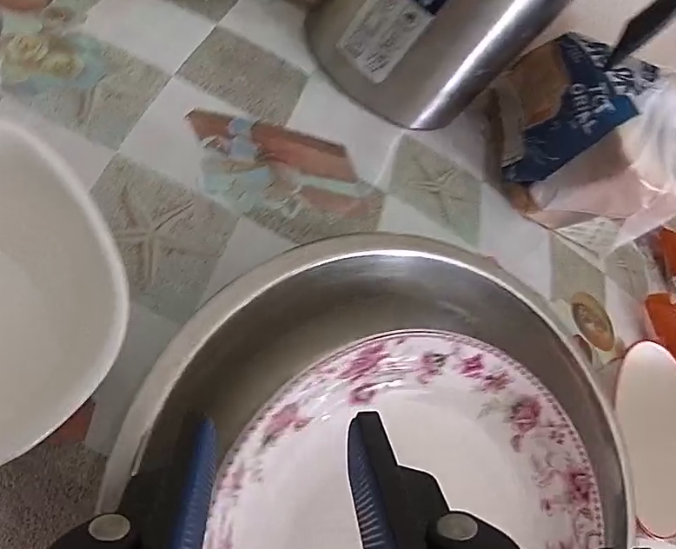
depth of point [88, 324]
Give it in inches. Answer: 5.5 inches
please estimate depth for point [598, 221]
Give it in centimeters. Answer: 33.4 centimeters
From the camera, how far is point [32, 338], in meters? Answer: 0.178 meters
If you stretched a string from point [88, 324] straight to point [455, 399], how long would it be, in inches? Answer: 5.7 inches
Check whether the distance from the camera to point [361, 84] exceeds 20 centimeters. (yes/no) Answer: Yes
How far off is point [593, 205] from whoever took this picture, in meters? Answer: 0.311 meters
